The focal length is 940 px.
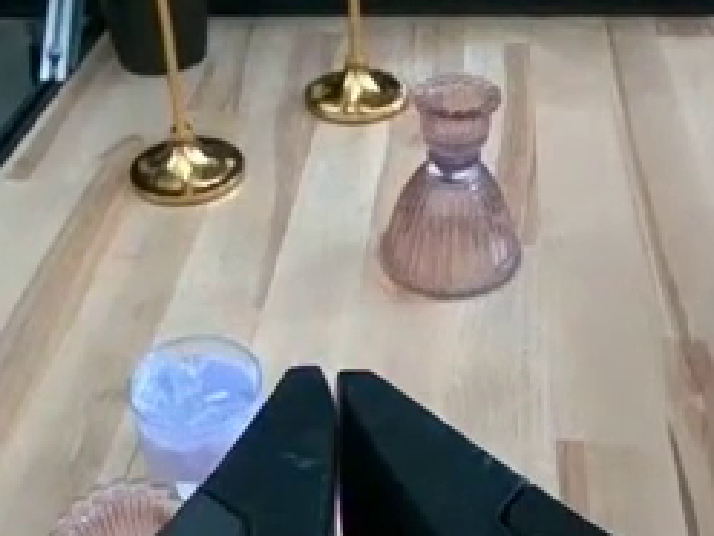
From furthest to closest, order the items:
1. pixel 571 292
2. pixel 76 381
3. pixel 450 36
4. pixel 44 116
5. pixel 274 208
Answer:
pixel 450 36
pixel 44 116
pixel 274 208
pixel 571 292
pixel 76 381

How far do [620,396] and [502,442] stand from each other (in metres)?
0.056

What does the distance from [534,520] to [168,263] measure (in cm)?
42.1

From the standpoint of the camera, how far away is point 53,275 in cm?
47.3

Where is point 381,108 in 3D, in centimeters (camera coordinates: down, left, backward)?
(-10.0, -1.4, -59.6)

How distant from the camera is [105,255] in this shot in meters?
0.486

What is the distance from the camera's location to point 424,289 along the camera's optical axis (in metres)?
0.454

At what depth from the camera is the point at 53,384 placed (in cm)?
40.9

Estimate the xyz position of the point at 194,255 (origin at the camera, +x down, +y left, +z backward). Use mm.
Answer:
(-7, 85, -485)

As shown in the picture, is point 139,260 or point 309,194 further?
point 309,194

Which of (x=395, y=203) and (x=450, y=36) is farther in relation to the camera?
(x=450, y=36)

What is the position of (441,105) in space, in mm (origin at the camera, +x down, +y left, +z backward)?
(-72, -36, -421)

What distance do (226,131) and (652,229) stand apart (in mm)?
257

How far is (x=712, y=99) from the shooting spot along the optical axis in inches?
23.44

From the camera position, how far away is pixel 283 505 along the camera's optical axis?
72mm

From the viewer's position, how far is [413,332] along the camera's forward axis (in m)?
0.433

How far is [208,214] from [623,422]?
0.797 ft

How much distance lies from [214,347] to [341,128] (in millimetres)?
240

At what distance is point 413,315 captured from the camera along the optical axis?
444 millimetres

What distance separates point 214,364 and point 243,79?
0.323 m

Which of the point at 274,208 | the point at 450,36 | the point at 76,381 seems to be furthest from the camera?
the point at 450,36

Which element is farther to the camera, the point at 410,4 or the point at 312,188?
the point at 410,4

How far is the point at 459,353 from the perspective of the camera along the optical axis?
42.2cm
